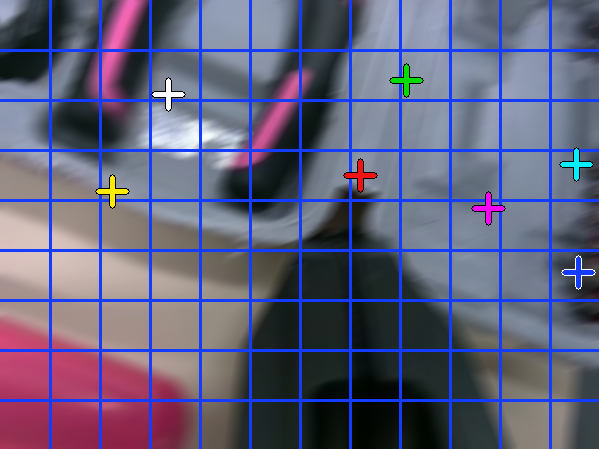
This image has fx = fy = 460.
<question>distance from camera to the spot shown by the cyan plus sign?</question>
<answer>Estimated at 0.132 metres.</answer>
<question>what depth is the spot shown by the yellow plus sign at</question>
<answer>Around 0.085 metres.</answer>
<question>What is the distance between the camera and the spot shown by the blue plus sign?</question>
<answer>Close to 0.120 metres.</answer>
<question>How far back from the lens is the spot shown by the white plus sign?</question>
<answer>It's 0.110 metres away.</answer>
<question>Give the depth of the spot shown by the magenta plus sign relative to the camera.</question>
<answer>That's 0.126 metres.</answer>
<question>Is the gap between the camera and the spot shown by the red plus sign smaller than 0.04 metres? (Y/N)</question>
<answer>N</answer>
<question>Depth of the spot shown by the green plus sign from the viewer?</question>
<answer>Estimated at 0.105 metres.</answer>
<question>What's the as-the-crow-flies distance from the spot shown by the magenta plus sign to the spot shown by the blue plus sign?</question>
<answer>Estimated: 0.029 metres.</answer>
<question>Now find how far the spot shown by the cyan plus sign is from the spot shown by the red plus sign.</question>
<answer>Somewhere around 0.079 metres.</answer>
